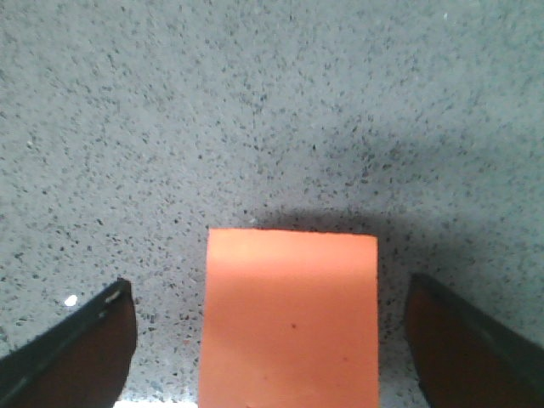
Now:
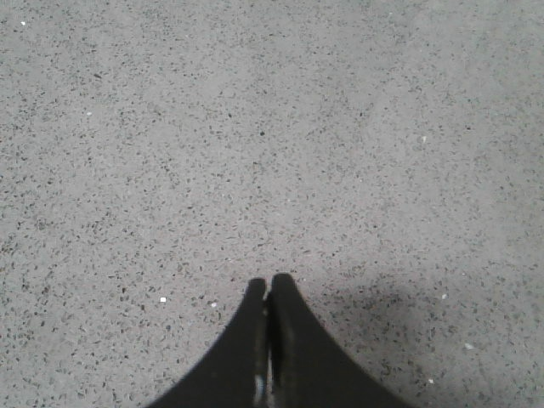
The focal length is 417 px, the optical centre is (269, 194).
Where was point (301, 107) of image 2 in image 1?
out of view
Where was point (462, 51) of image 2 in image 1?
out of view
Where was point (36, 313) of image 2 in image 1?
out of view
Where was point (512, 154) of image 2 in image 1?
out of view
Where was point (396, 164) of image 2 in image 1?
out of view
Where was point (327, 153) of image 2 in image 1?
out of view
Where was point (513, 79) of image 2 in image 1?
out of view
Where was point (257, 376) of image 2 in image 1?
on the gripper
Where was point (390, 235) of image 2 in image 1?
out of view
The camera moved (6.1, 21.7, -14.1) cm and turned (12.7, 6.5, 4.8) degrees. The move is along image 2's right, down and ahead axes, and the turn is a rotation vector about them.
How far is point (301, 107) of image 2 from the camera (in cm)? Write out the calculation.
In image 1: out of view, so can't triangulate
Depth by eye ≈ 30.6 cm
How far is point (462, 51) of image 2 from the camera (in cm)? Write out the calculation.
In image 1: out of view, so can't triangulate
Depth by eye ≈ 34.4 cm
